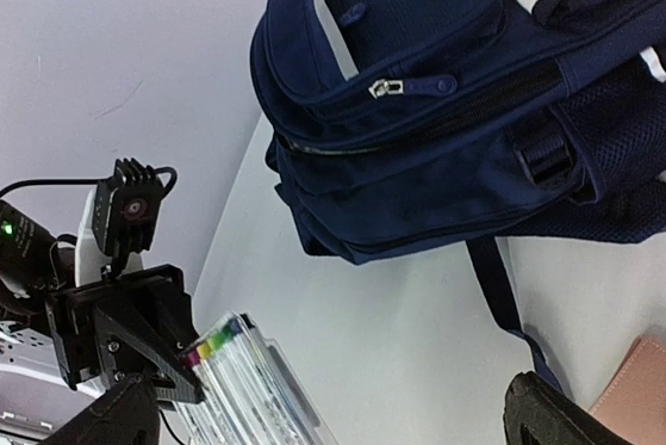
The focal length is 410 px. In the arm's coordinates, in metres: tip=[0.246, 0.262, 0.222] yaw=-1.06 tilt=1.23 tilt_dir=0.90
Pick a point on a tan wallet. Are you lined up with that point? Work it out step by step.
Tan wallet: pixel (665, 401)
Spot straight below the gripper: (585, 396)
Offset right in the image ≈ 0.057 m
Offset up in the image ≈ -0.018 m
Image right, in the arm's axes = (cos(yaw), sin(yaw)) = (cos(-1.06), sin(-1.06)) = (0.489, -0.872)
Image up, in the arm's axes = (-sin(yaw), cos(yaw)) = (0.872, 0.489)
Move = offset right × image right + offset up × image up = 0.057 × (0.489, -0.872) + (-0.018) × (0.872, 0.489) = (0.012, -0.059) m
New position = tip + move = (0.246, 0.262) + (0.012, -0.059) = (0.258, 0.203) m
Length of the move = √(0.012² + (-0.059)²) = 0.060 m
Lined up (within 0.02 m)? 0.060 ≥ 0.02, so no
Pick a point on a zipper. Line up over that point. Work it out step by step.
Zipper: pixel (498, 98)
Spot straight below the gripper: (585, 396)
Offset right in the image ≈ 0.032 m, after correcting for the viewing angle (in raw pixels, the point is left of the landing spot)
Offset up in the image ≈ 0.148 m
Image right, in the arm's axes = (cos(yaw), sin(yaw)) = (cos(-1.06), sin(-1.06)) = (0.489, -0.872)
Image up, in the arm's axes = (-sin(yaw), cos(yaw)) = (0.872, 0.489)
Move = offset right × image right + offset up × image up = 0.032 × (0.489, -0.872) + 0.148 × (0.872, 0.489) = (0.145, 0.044) m
New position = tip + move = (0.246, 0.262) + (0.145, 0.044) = (0.391, 0.306) m
Length of the move = √(0.145² + 0.044²) = 0.152 m
Lined up before the move (within 0.02 m)? 0.152 ≥ 0.02, so no
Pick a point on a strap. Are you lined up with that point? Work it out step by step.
Strap: pixel (483, 249)
Spot straight below the gripper: (585, 396)
Offset right in the image ≈ -0.051 m
Offset up in the image ≈ 0.128 m
Image right, in the arm's axes = (cos(yaw), sin(yaw)) = (cos(-1.06), sin(-1.06)) = (0.489, -0.872)
Image up, in the arm's axes = (-sin(yaw), cos(yaw)) = (0.872, 0.489)
Move = offset right × image right + offset up × image up = -0.051 × (0.489, -0.872) + 0.128 × (0.872, 0.489) = (0.087, 0.107) m
New position = tip + move = (0.246, 0.262) + (0.087, 0.107) = (0.333, 0.369) m
Length of the move = √(0.087² + 0.107²) = 0.138 m
Lined up (within 0.02 m)? 0.138 ≥ 0.02, so no
